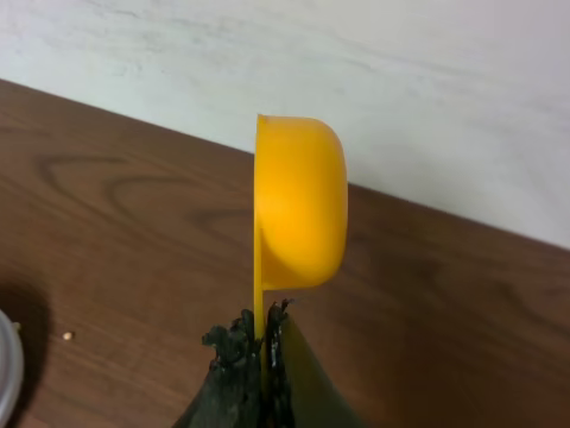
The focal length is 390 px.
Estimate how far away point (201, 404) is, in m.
0.06
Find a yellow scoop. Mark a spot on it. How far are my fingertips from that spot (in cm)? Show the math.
Where the fingertips would meet: at (251, 353), depth ≈ 9.5 cm
Yellow scoop: at (299, 168), depth ≈ 10.5 cm
Forward = object depth − fingertip depth = 10.5 − 9.5 = 1.0 cm
Right of the fingertips ≈ 1.3 cm
Down from the fingertips ≈ -4.7 cm
Distance = √(forward² + right² + down²) = √(1.0² + 1.3² + (-4.7)²) = 5.0 cm
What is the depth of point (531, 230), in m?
0.39
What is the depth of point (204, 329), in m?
0.33
